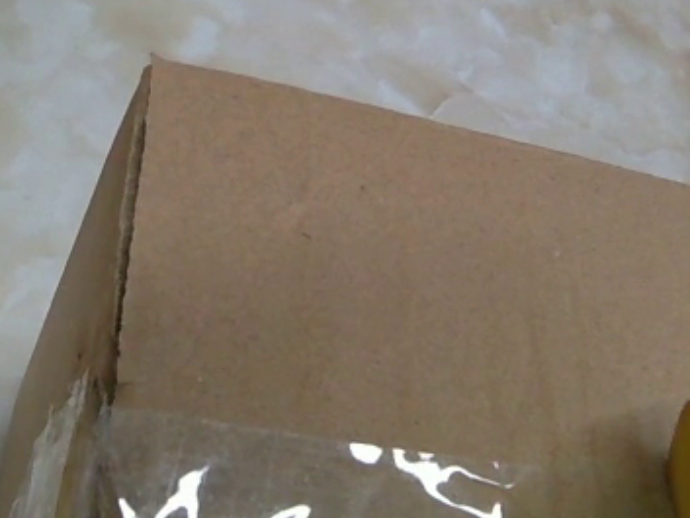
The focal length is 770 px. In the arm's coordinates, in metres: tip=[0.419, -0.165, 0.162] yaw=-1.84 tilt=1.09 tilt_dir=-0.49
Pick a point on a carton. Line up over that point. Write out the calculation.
Carton: pixel (450, 245)
Going straight down, the gripper lands at: (286, 433)
Offset right in the image ≈ 0.015 m
Offset up in the image ≈ 0.020 m
Image right, in the arm's axes = (cos(yaw), sin(yaw)) = (cos(-1.84), sin(-1.84)) = (-0.266, -0.964)
Image up, in the arm's axes = (-sin(yaw), cos(yaw)) = (0.964, -0.266)
Move = offset right * image right + offset up * image up = 0.015 * (-0.266, -0.964) + 0.020 * (0.964, -0.266) = (0.015, -0.020) m
Target = tip + move = (0.419, -0.165) + (0.015, -0.020) = (0.434, -0.185) m
Length of the move = sqrt(0.015^2 + (-0.020)^2) = 0.025 m
Lined up before moving (within 0.02 m)? 0.025 >= 0.02, so no
